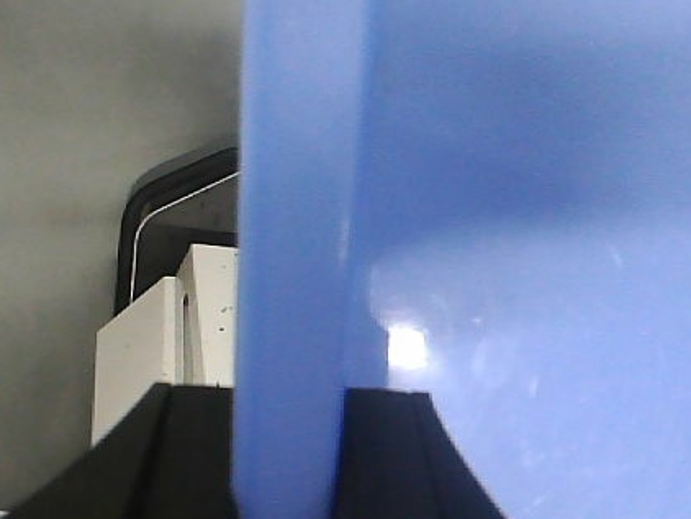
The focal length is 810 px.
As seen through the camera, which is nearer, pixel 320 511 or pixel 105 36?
pixel 320 511

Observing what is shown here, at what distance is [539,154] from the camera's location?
0.16 metres

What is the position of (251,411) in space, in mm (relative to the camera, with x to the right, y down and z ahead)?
(-10, 17, 88)

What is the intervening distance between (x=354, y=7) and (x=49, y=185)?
95.4 cm

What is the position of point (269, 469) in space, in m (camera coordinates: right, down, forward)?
(-0.008, 0.023, 0.087)

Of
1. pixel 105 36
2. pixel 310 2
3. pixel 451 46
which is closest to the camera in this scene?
pixel 310 2

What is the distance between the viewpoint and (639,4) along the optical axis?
0.513 ft

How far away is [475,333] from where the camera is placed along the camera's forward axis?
0.17 m

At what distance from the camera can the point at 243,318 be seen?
0.290 ft

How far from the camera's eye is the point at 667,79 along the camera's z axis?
16.3 cm

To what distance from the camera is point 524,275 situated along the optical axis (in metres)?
0.17

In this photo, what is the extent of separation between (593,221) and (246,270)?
0.10 meters

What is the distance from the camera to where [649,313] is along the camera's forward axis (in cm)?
17.5

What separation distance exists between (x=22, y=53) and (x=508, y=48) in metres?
0.88

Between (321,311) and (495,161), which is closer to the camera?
(321,311)

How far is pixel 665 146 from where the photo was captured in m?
0.17

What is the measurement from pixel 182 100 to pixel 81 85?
0.12 metres

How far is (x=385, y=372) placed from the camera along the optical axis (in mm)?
168

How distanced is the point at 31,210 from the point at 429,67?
0.91 metres

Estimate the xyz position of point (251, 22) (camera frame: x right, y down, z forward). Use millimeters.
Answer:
(-9, -24, 80)

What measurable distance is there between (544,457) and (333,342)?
0.11 m

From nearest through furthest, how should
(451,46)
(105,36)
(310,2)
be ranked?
1. (310,2)
2. (451,46)
3. (105,36)

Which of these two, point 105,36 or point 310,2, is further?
point 105,36
